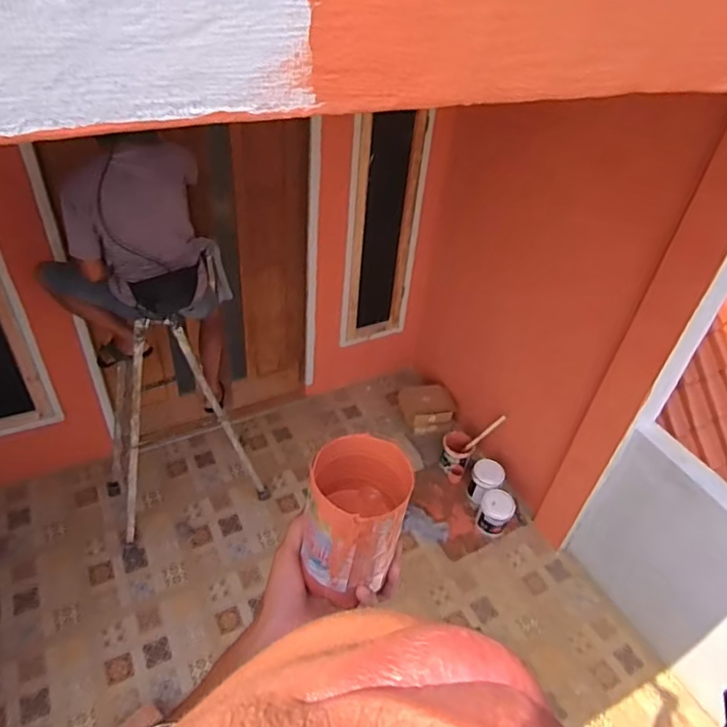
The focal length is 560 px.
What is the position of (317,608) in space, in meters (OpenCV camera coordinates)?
(-0.042, 0.220, 0.508)

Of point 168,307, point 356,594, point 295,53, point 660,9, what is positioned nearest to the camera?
point 295,53

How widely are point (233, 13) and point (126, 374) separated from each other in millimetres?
2554

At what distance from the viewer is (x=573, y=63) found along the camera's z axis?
25.2 cm

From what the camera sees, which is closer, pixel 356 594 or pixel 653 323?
pixel 356 594

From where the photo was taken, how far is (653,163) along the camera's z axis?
216.8 centimetres

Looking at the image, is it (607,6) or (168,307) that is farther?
(168,307)

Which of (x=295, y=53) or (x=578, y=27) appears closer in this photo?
(x=295, y=53)

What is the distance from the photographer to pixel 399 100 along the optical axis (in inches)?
8.84

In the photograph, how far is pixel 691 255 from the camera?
2.056 metres

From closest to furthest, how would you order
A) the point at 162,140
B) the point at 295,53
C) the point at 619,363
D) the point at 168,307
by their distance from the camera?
the point at 295,53 → the point at 162,140 → the point at 168,307 → the point at 619,363

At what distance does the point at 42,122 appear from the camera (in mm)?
172

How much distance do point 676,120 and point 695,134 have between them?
0.110 m

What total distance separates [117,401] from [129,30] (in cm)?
272.7

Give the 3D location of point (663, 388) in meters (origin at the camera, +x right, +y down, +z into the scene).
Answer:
(1.232, 0.104, 2.314)

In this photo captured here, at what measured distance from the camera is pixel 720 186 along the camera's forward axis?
191.4cm

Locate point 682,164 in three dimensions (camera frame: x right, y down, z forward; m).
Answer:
(1.156, -0.719, 2.042)

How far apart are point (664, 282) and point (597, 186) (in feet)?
1.762

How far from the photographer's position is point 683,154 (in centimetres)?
203.0

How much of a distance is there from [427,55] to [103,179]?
1.889 m

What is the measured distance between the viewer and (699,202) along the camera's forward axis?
6.544 ft

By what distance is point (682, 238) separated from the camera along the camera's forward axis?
2.094m

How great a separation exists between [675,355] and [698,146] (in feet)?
2.509
